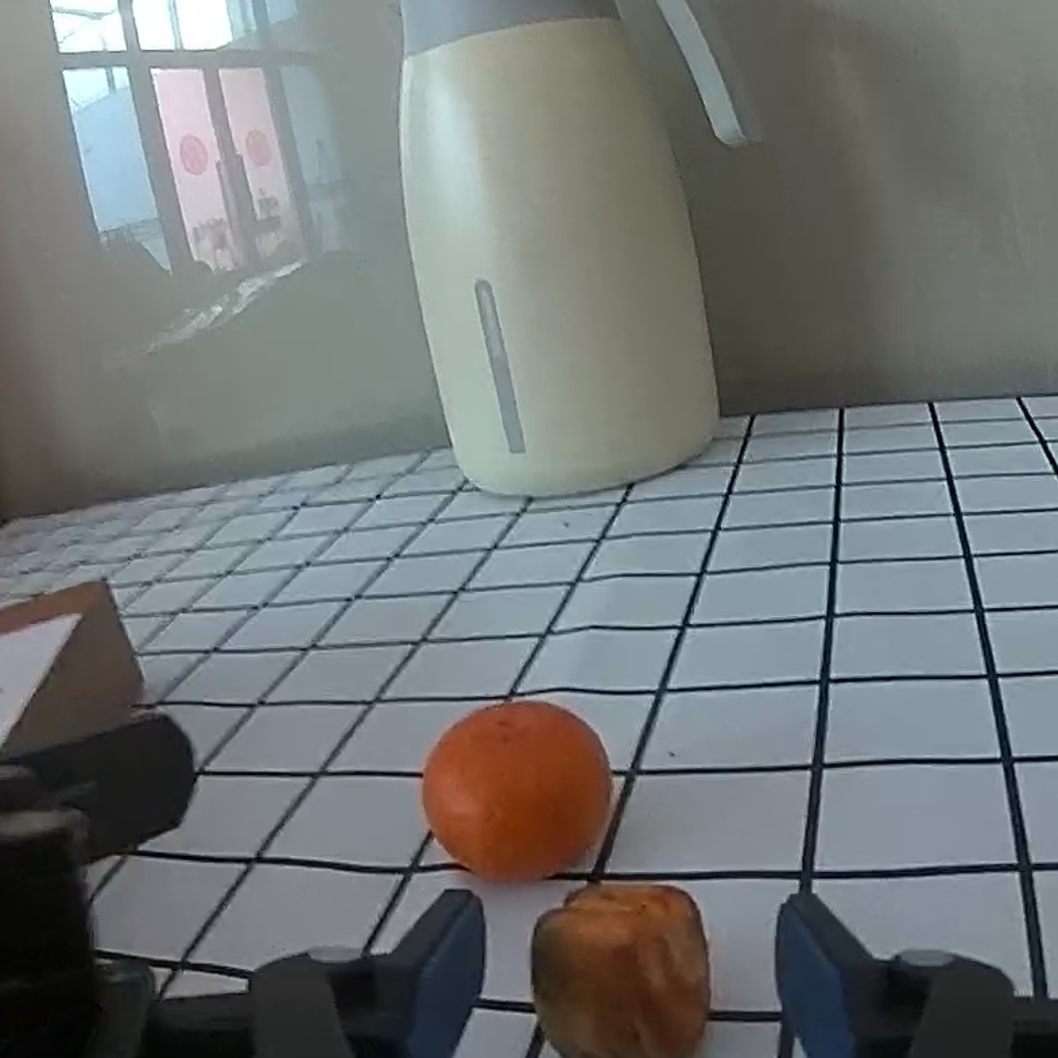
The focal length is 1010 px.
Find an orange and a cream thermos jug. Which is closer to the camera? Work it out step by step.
Orange: pixel (518, 786), depth ≈ 21.2 cm
Cream thermos jug: pixel (539, 178), depth ≈ 39.0 cm
Compare the depths: 21.2 < 39.0
Closer to the camera: orange
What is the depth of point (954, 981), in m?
0.089
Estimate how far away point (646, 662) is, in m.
0.310
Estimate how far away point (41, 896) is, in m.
0.082
